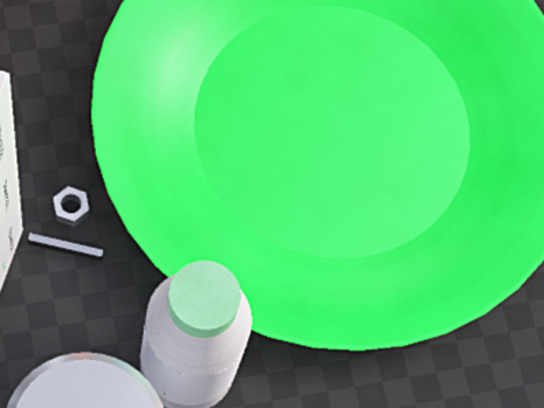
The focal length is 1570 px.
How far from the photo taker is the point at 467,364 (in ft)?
2.544

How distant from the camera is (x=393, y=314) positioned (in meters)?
0.762

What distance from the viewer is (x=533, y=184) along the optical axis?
796 mm

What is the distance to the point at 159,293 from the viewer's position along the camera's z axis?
681 mm

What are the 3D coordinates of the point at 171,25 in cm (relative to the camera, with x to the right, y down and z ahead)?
(-5.1, -9.2, 80.8)

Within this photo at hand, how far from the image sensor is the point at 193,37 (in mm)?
813

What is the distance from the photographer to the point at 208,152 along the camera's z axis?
2.610ft

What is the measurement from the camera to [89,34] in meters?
0.816

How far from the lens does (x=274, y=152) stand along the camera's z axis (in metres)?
0.800

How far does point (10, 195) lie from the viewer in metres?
0.701
